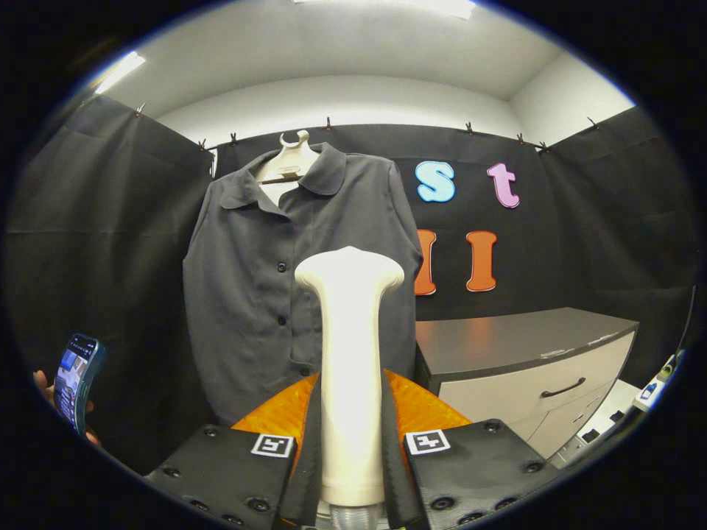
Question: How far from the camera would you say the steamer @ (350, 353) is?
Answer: 11.6 centimetres.

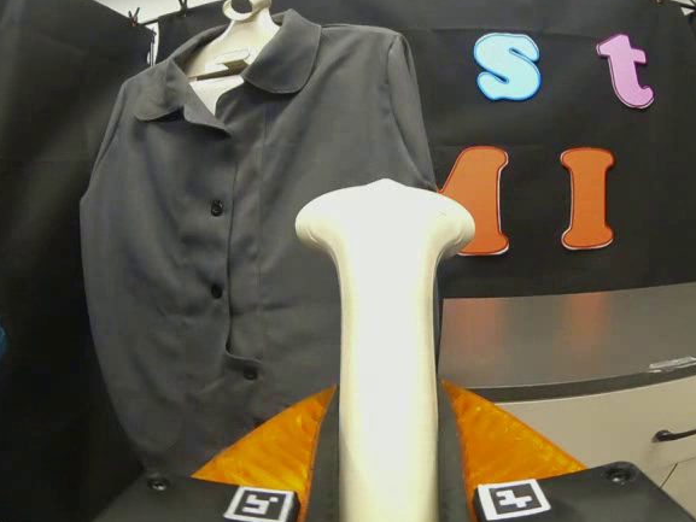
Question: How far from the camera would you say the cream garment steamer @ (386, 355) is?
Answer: 12.2 centimetres.

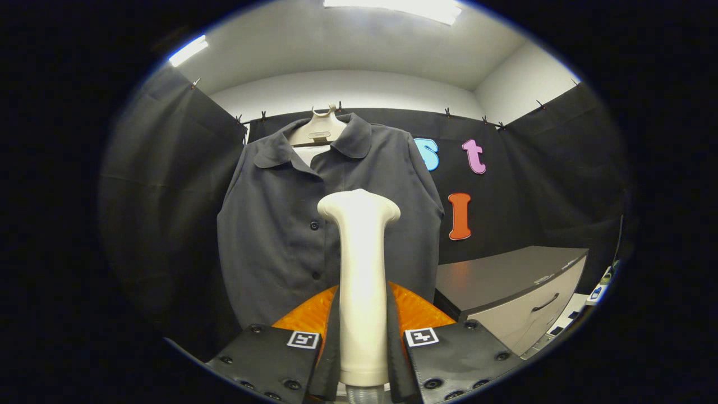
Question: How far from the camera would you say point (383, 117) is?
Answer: 117.8 centimetres.

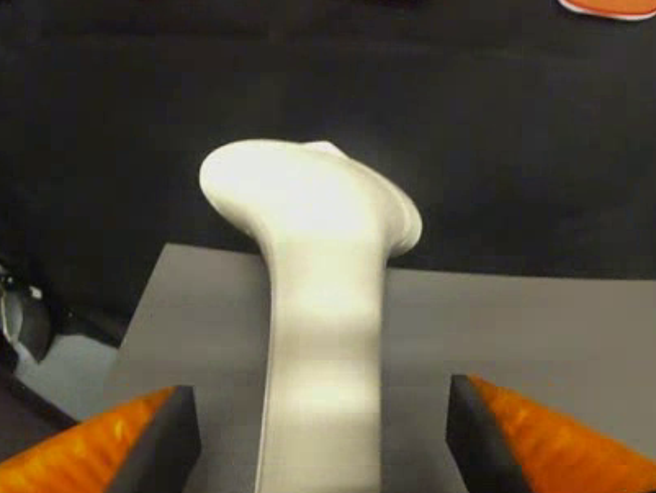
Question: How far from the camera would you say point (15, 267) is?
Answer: 106.7 centimetres.

